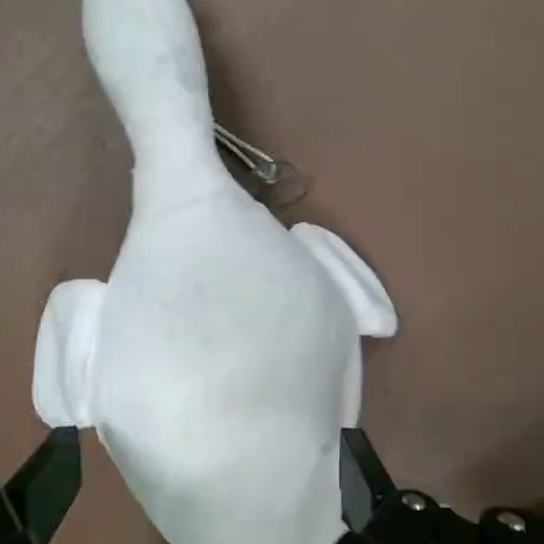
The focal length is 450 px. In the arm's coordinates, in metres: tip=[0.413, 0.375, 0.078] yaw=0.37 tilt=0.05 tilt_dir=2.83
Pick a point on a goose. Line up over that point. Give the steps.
Goose: at (202, 366)
Where the gripper would land: (212, 432)
Offset right in the picture ≈ -0.003 m
Offset up in the picture ≈ 0.024 m
Picture right, in the arm's axes = (cos(yaw), sin(yaw)) = (cos(0.37), sin(0.37)) = (0.932, 0.362)
Picture up, in the arm's axes = (-sin(yaw), cos(yaw)) = (-0.362, 0.932)
Move = offset right · picture right + offset up · picture up = -0.003 · (0.932, 0.362) + 0.024 · (-0.362, 0.932) = (-0.011, 0.021) m
Goal = tip + move = (0.413, 0.375) + (-0.011, 0.021) = (0.402, 0.396) m
Distance to move = √((-0.011)² + 0.021²) = 0.024 m
Lined up to begin with (within 0.02 m)? 0.024 ≥ 0.02, so no
